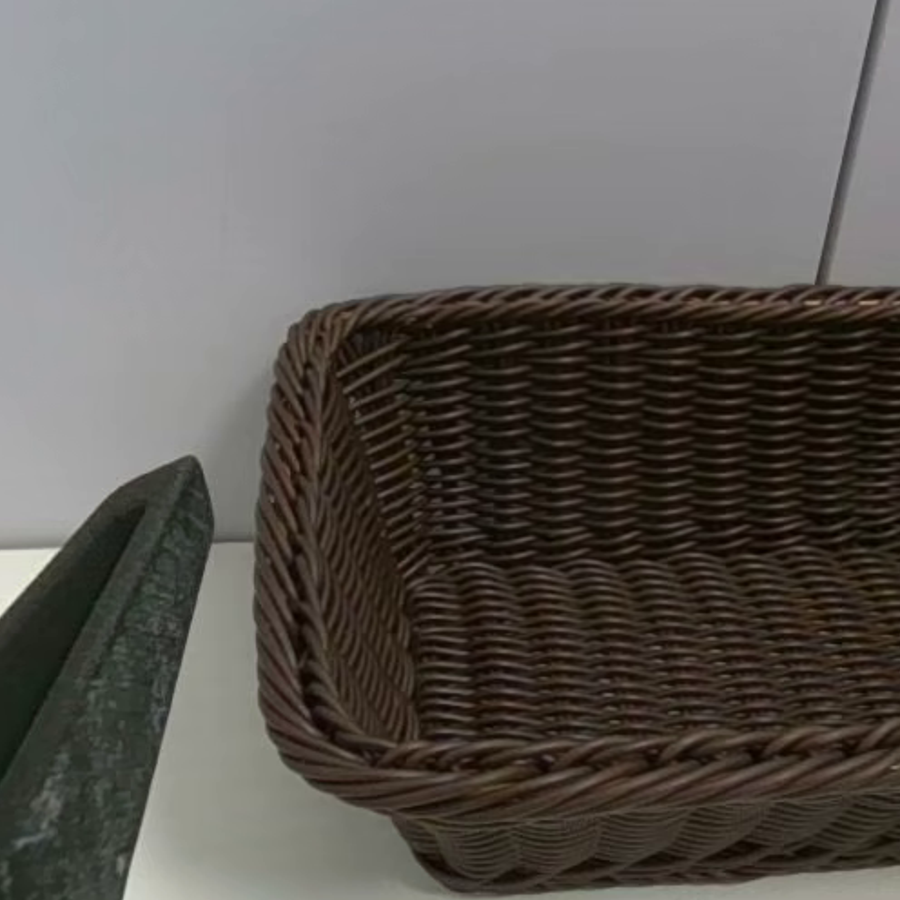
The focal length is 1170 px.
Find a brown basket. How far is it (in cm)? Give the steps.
Position in the image: (684, 628)
Endpoints: (832, 290), (861, 864)
Apparent span = √((861 − 832)² + (864 − 290)²) = 575 px
Real span ≈ 18.8 cm
Depth = focal length × real span ÷ apparent span = 1170 × 18.8 ÷ 575 = 38.3 cm
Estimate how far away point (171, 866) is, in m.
0.35
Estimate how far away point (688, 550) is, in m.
0.44
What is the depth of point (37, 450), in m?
0.42
